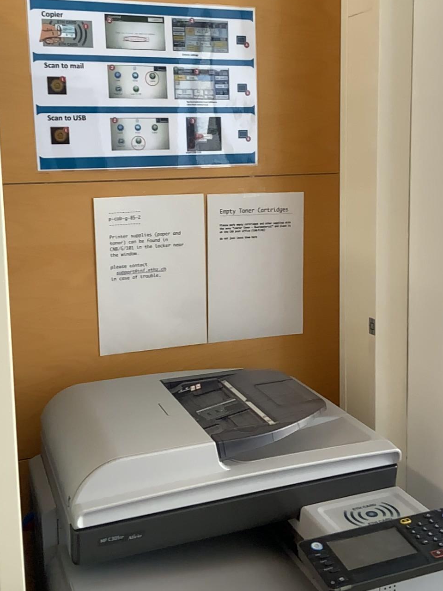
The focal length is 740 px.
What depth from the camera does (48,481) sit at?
1.16 metres

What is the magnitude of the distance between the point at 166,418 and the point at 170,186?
0.48 metres

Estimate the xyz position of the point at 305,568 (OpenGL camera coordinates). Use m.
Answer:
(0.11, -0.37, -1.03)

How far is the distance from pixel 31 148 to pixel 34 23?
0.21m

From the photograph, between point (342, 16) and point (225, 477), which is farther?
point (342, 16)

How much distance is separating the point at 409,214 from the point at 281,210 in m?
0.28

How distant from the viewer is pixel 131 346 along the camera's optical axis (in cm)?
142

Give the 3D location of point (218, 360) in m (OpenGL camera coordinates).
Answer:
(-0.01, -0.13, -1.49)

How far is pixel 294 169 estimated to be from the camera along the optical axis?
4.84ft

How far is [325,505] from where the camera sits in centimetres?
107

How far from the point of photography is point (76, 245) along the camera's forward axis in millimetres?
1349

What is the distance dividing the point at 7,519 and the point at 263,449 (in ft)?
1.24

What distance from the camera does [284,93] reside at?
4.70ft

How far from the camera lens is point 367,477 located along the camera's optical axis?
3.63 ft

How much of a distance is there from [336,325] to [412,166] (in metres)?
0.35

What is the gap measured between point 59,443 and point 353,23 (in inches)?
33.4

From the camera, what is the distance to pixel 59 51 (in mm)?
1266

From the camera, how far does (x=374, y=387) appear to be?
1.38 metres

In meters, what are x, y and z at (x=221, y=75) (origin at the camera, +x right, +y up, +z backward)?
(0.00, 0.42, -1.38)
